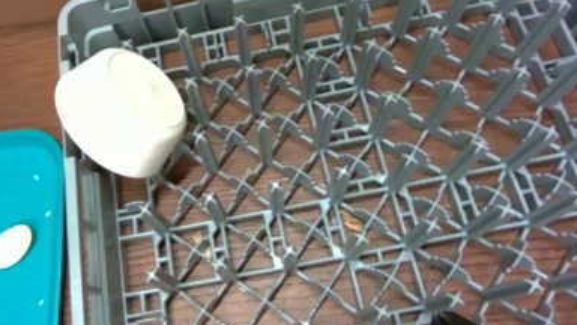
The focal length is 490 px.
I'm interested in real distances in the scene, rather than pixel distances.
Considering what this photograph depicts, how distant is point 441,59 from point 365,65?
0.320ft

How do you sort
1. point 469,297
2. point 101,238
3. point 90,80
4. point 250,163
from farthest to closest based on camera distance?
point 250,163, point 469,297, point 101,238, point 90,80

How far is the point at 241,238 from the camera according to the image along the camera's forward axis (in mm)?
444

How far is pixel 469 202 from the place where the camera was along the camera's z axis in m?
0.454

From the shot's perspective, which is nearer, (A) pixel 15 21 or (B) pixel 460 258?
(B) pixel 460 258

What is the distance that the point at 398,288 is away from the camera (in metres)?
0.426

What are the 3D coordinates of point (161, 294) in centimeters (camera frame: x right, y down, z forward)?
(-11.3, 11.7, 42.1)

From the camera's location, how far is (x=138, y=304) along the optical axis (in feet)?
1.387

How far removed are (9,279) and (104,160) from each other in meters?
0.184

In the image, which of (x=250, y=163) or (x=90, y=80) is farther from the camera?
(x=250, y=163)

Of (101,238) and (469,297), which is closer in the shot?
(101,238)

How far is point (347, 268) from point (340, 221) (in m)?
0.041

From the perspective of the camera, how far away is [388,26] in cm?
51.2

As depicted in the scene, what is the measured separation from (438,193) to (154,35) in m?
0.319

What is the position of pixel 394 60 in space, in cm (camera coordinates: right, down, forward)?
(9.9, -9.8, 49.3)

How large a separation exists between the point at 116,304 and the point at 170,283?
0.168 ft

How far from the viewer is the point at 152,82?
1.352 ft

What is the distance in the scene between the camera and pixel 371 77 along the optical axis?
0.503 meters

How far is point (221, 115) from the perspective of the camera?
0.490 m

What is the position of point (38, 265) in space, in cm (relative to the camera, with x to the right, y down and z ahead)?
(-24.3, 10.1, 44.3)

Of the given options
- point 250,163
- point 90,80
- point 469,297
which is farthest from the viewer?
point 250,163

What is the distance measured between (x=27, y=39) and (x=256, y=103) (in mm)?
300

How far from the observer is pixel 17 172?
0.475 metres
